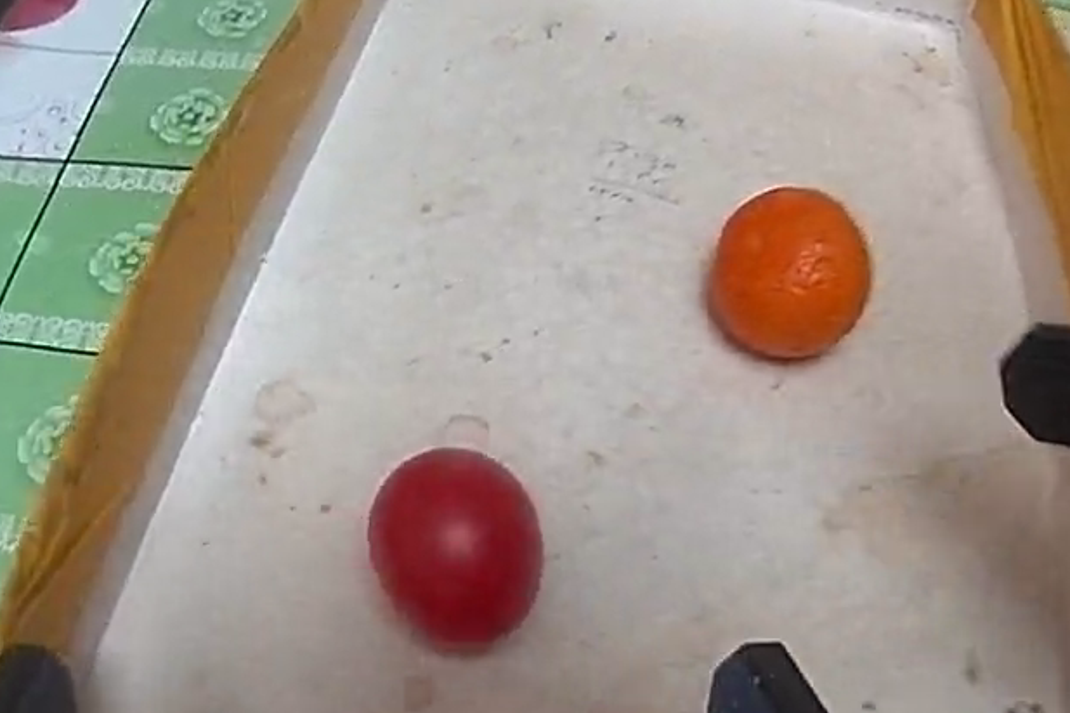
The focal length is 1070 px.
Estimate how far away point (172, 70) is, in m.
0.285
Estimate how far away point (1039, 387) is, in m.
0.138
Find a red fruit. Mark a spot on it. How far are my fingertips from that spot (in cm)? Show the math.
Where the fingertips would meet: at (385, 655), depth ≈ 13.1 cm
Red fruit: at (456, 524), depth ≈ 16.7 cm
Forward = object depth − fingertip depth = 16.7 − 13.1 = 3.6 cm
Right of the fingertips ≈ 1.1 cm
Down from the fingertips ≈ -1.1 cm
Distance = √(forward² + right² + down²) = √(3.6² + 1.1² + (-1.1)²) = 3.9 cm
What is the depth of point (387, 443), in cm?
20.7
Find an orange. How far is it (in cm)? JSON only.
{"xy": [795, 273], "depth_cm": 20.1}
